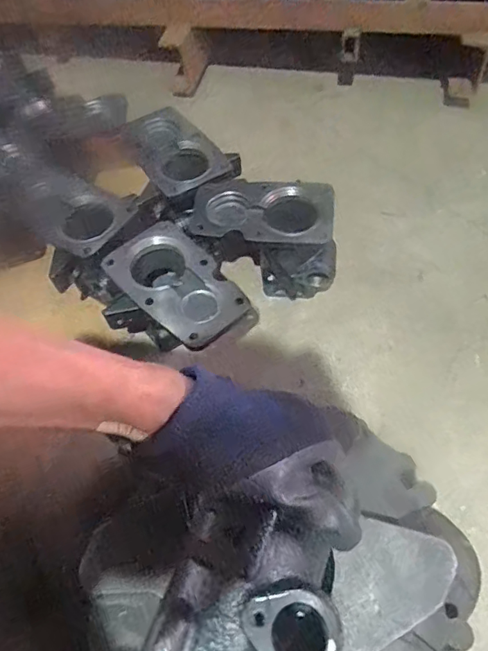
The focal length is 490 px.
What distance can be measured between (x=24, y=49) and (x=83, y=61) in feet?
0.395

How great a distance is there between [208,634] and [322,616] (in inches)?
2.56

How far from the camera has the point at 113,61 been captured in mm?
1004

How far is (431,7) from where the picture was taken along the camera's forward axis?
812mm

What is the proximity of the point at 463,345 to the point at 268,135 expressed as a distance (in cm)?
53.4

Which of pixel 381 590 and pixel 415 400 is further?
pixel 415 400

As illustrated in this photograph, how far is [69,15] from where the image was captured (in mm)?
953

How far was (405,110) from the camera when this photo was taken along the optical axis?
0.922 metres

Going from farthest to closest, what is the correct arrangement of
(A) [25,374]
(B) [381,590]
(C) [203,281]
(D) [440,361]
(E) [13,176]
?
(E) [13,176]
(D) [440,361]
(C) [203,281]
(B) [381,590]
(A) [25,374]

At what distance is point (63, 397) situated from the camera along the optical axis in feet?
0.850

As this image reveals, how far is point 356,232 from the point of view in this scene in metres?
0.787

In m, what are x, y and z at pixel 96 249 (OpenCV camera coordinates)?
(-0.193, -0.100, 0.644)

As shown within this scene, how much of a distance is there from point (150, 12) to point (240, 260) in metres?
0.538

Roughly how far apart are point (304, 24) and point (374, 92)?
0.611 feet

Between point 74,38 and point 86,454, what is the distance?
32.78 inches

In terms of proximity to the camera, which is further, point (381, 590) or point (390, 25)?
point (390, 25)

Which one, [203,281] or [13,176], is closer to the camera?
[203,281]

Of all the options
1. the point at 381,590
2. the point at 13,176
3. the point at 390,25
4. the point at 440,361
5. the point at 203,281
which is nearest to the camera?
the point at 381,590

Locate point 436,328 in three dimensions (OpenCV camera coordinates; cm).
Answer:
(27.1, 0.4, 68.9)

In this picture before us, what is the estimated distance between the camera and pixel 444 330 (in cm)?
68.6

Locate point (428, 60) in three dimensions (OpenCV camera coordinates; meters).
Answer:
(0.339, -0.487, 0.901)

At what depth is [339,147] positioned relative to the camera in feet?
2.930

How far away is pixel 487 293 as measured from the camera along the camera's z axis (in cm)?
70.9
